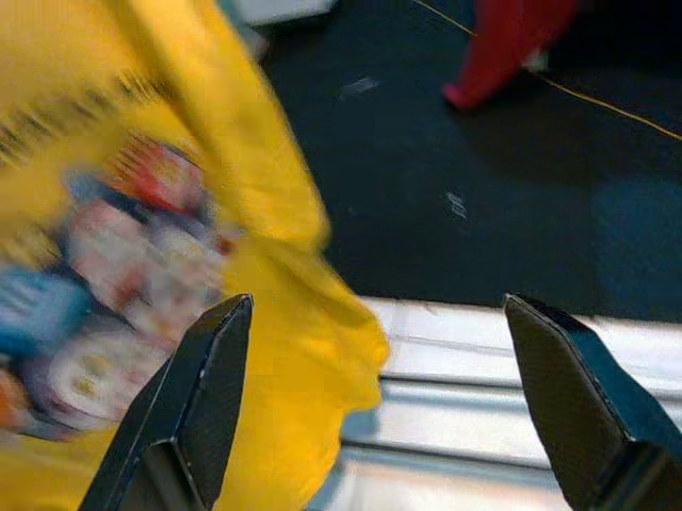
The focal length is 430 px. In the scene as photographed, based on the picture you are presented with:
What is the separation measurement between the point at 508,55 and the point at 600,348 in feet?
3.526

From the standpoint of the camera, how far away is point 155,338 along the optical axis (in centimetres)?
29.0

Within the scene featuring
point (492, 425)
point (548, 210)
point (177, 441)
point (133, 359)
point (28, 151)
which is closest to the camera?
point (177, 441)

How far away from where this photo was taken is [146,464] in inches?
2.64

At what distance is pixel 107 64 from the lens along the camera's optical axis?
0.238 meters

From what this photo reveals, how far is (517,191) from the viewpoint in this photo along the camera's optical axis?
935 millimetres

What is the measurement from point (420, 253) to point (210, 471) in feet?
2.831

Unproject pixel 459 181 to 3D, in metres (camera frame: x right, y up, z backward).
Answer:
(0.276, 0.161, -1.006)

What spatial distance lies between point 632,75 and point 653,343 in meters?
0.702

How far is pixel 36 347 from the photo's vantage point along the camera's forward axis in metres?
0.243

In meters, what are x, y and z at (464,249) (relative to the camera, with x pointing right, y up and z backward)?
(0.253, 0.002, -0.891)

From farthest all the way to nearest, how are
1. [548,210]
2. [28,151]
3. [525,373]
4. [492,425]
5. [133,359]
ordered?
[548,210]
[492,425]
[133,359]
[28,151]
[525,373]

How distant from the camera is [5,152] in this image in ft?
0.742

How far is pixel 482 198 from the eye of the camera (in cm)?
95.4

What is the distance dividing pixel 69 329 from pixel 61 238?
5.3cm

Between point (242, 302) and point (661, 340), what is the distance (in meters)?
0.777

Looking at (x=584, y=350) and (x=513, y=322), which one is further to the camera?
(x=513, y=322)

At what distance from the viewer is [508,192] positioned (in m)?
0.940

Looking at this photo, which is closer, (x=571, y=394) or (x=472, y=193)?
(x=571, y=394)

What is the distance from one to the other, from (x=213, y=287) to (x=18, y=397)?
0.417 ft

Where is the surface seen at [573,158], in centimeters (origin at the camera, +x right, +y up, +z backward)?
(50.8, 20.2, -94.1)

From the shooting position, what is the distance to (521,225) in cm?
88.3
